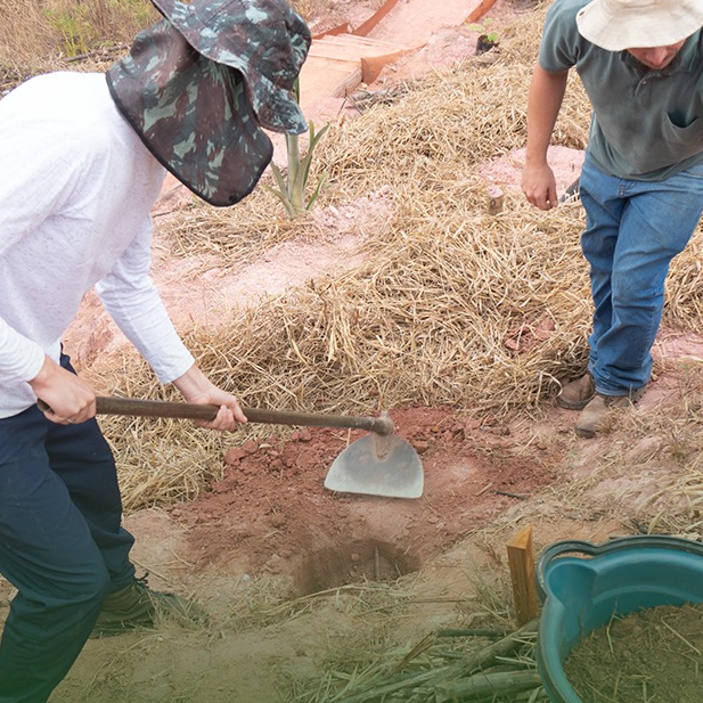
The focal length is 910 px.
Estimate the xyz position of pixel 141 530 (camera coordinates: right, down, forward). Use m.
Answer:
(-0.72, 0.62, 3.17)

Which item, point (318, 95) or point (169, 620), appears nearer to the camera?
point (169, 620)

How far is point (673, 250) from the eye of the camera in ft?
9.15

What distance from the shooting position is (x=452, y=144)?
5.20 meters

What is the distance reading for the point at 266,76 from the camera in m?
1.67

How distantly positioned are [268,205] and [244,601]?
8.67ft

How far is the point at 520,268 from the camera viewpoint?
4.00 meters

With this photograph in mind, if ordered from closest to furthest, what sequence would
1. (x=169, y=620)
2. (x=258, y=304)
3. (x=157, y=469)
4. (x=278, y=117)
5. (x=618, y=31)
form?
(x=278, y=117)
(x=618, y=31)
(x=169, y=620)
(x=157, y=469)
(x=258, y=304)

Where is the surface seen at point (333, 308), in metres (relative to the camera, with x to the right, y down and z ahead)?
(-0.07, -0.18, 3.87)

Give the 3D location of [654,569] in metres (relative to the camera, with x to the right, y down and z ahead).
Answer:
(0.61, 0.44, 1.80)

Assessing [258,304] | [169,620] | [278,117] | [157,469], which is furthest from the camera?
[258,304]

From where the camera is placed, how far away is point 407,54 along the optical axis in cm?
739

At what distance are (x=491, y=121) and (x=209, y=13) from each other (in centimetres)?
393

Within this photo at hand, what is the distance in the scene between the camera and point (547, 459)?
3139 millimetres

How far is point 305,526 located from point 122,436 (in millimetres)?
946

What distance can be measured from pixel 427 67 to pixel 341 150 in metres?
2.02

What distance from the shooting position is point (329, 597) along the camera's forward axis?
2.77 meters

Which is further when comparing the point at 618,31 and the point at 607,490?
the point at 607,490

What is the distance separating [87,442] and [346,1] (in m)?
8.28

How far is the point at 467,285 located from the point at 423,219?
0.61 metres

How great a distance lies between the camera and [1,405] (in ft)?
5.98

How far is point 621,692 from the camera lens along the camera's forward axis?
1667 millimetres

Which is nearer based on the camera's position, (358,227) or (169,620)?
(169,620)
